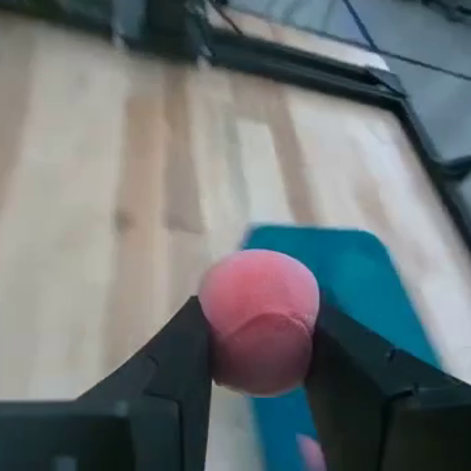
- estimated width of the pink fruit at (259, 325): 2 cm
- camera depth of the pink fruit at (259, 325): 9 cm
